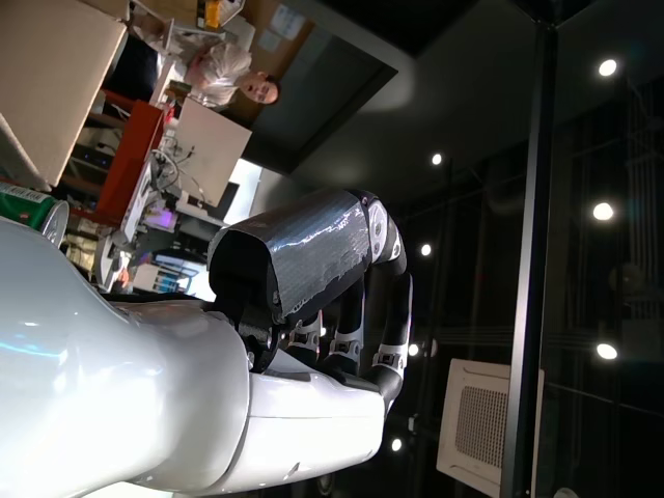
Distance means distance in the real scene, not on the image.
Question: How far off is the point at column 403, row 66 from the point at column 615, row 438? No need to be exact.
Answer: 3.6 m

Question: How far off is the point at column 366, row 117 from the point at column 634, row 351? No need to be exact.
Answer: 3.4 m

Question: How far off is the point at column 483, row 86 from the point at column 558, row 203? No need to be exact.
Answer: 1.4 m

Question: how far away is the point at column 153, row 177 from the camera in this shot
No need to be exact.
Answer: 1.5 m

